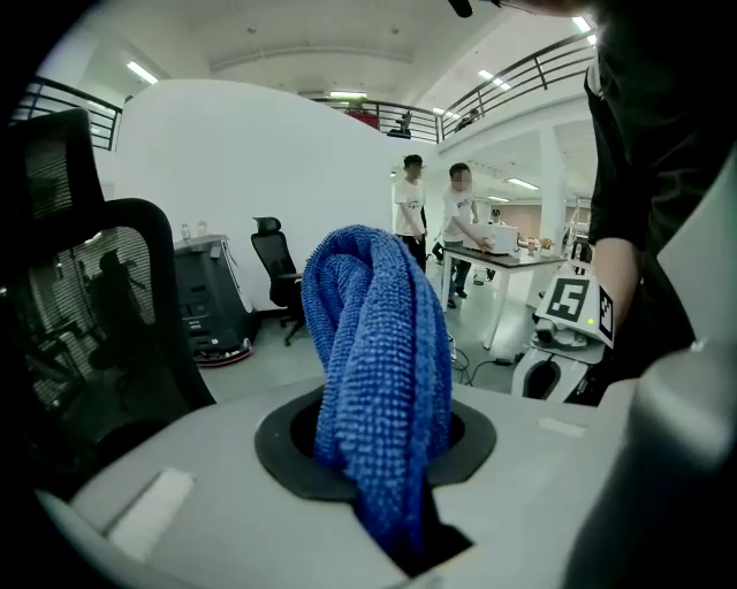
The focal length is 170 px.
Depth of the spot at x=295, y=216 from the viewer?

About 1.60m.

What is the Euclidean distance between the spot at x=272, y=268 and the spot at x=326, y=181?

About 1.02m.

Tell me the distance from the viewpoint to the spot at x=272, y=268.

About 1.41m.

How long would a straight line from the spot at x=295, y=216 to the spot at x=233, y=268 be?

About 0.78m.

